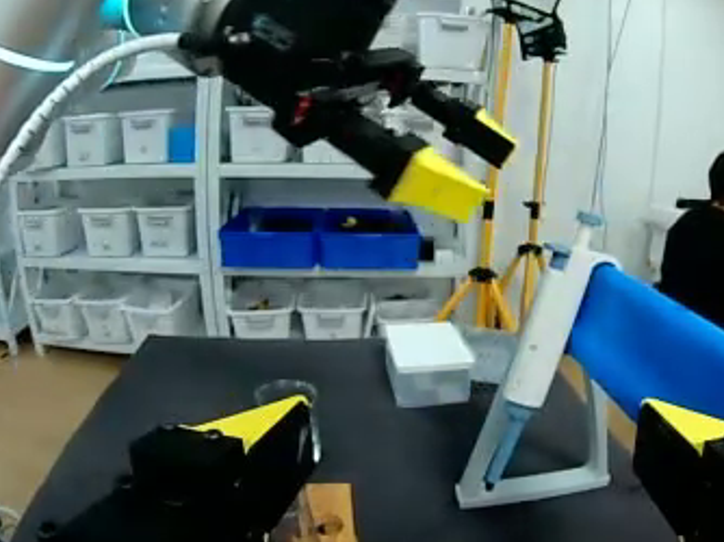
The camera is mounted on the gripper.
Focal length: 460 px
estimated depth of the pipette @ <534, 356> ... 29.5 centimeters
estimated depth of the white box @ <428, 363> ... 57.2 centimeters
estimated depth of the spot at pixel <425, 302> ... 232.4 centimeters
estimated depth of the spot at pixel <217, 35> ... 23.7 centimeters
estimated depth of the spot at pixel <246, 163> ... 185.6 centimeters
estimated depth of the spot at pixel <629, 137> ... 230.0 centimeters
